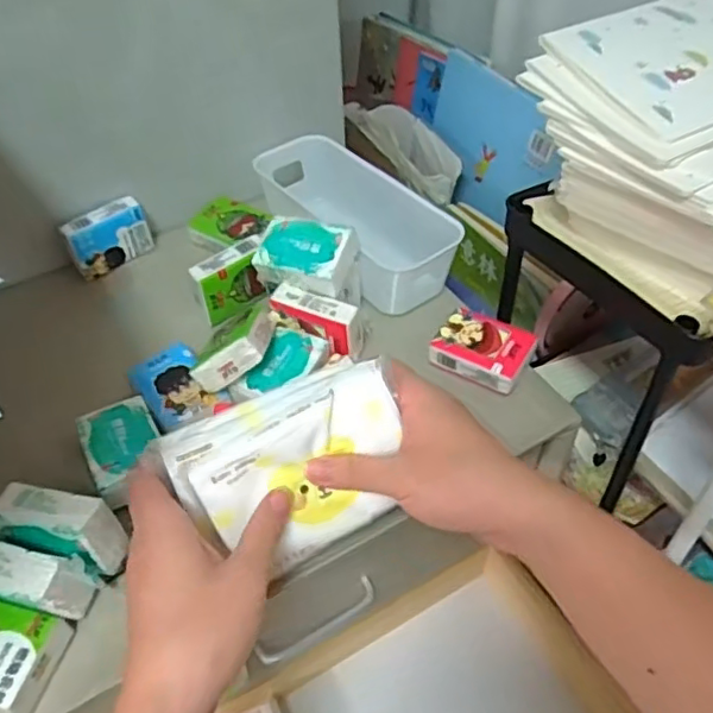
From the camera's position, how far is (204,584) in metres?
0.34

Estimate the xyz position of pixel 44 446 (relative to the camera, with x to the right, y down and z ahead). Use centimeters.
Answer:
(-26.6, 7.7, 59.1)

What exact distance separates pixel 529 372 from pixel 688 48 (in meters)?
0.27

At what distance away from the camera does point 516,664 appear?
0.69m

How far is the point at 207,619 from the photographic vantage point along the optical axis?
1.081 ft

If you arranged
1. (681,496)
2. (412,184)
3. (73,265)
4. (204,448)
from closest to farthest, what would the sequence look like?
(204,448)
(681,496)
(73,265)
(412,184)

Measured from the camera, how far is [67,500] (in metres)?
0.43

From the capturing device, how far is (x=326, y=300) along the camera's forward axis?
0.55 m

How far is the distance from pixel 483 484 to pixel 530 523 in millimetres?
32

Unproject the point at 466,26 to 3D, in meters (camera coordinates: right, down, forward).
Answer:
(0.147, -0.442, 0.929)

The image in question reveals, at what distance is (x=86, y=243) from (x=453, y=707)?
56.3cm

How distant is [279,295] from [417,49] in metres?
0.50

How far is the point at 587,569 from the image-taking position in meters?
0.36

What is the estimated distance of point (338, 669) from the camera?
67.6 cm

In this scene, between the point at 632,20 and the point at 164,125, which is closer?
the point at 632,20

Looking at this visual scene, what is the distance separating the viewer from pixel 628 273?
552 mm

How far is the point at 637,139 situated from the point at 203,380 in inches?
13.61

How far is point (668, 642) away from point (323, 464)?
0.20 meters

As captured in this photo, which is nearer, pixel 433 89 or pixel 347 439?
pixel 347 439

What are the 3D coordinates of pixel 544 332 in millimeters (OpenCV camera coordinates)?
(209, -27, 767)

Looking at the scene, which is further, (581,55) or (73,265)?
(73,265)

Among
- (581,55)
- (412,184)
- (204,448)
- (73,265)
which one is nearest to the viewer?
(204,448)

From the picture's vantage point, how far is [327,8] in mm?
673
